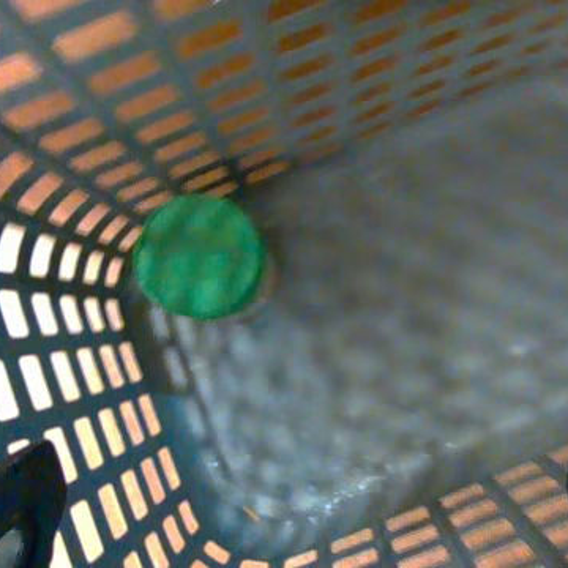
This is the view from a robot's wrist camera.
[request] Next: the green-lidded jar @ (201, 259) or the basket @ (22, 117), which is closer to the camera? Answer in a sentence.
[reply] Looking at the green-lidded jar @ (201, 259) and the basket @ (22, 117), what sits nearer the lens is the basket.
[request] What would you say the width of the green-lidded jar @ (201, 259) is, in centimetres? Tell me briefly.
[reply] The green-lidded jar @ (201, 259) measures 7 centimetres across.
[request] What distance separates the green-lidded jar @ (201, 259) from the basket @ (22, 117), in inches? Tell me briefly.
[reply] Straight-line distance, the green-lidded jar @ (201, 259) to the basket @ (22, 117): 4 inches.
